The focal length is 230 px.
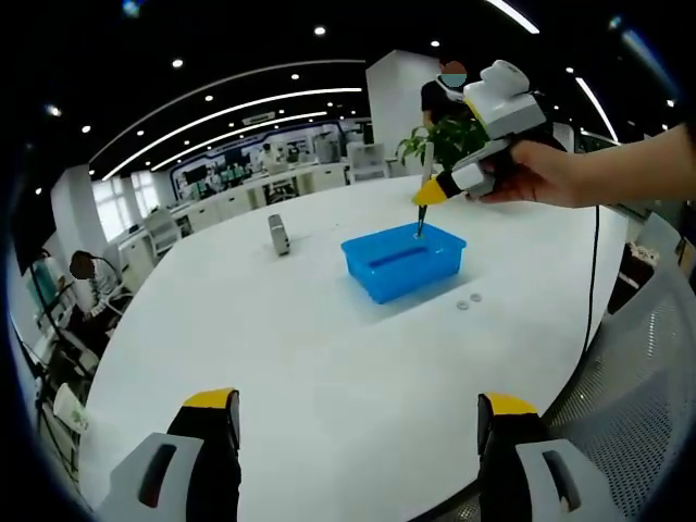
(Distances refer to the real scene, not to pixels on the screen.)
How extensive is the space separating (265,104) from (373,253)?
568.7 centimetres

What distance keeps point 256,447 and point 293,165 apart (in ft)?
16.71

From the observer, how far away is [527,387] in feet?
0.57

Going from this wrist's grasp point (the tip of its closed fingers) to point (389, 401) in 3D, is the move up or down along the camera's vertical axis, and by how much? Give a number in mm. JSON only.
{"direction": "down", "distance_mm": 54}

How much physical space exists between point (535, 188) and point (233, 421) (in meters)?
0.31

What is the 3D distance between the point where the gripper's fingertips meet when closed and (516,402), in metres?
0.08

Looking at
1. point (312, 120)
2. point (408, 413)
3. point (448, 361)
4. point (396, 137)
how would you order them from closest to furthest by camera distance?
point (408, 413) < point (448, 361) < point (396, 137) < point (312, 120)

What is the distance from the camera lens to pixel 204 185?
407.7 cm

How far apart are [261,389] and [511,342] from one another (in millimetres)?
293

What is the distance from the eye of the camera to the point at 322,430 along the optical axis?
0.579ft

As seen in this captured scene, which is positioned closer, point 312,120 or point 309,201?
point 309,201

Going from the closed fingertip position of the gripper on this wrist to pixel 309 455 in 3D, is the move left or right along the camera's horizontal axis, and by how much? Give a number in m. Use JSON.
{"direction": "left", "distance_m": 0.049}

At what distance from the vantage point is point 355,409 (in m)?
0.19

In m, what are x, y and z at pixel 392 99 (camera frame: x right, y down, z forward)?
(0.453, -2.700, 2.572)

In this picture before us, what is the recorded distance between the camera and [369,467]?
0.14 metres

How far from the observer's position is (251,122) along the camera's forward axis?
415.8 centimetres

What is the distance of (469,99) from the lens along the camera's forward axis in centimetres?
15.2

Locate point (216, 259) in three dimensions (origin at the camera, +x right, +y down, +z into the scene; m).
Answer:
(-0.399, -0.064, 0.543)

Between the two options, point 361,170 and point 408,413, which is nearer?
point 408,413

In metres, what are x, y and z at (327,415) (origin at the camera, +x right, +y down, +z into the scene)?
(-0.031, 0.126, 0.189)

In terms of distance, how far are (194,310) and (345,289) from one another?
30.1 cm

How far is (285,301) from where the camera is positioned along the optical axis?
347 mm

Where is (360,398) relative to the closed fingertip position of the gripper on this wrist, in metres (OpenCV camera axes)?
(-0.004, 0.053, 0.087)

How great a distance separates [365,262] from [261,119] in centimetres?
603.3

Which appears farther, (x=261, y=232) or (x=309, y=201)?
(x=309, y=201)

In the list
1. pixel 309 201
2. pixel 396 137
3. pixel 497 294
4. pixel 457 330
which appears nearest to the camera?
pixel 457 330

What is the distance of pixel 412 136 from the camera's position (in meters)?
0.71
